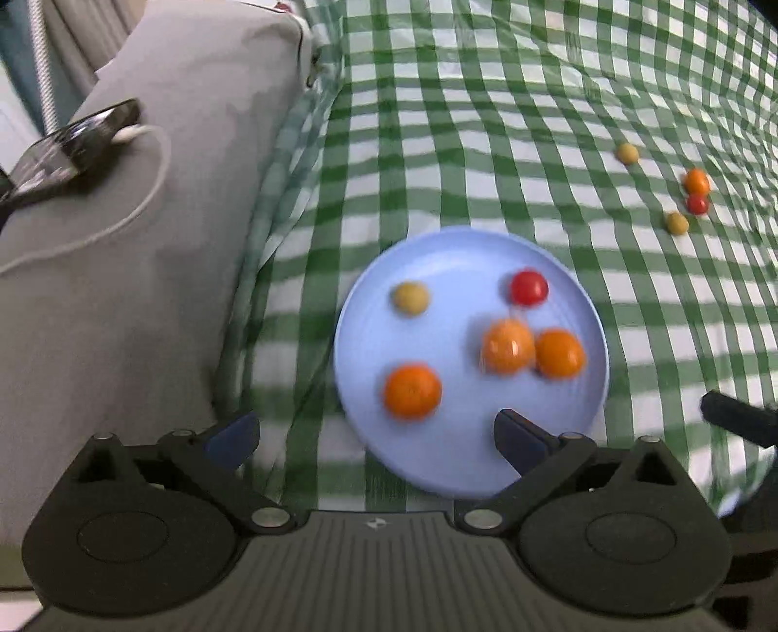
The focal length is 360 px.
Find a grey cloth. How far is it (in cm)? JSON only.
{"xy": [112, 332], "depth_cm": 15.1}
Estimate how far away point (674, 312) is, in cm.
25.8
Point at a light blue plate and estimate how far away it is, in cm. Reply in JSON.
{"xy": [447, 453], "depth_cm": 22.9}
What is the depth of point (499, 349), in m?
0.227
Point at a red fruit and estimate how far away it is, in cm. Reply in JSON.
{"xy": [528, 286], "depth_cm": 25.5}
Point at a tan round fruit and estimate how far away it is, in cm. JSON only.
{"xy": [412, 295], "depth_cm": 26.0}
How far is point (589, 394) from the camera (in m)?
0.225
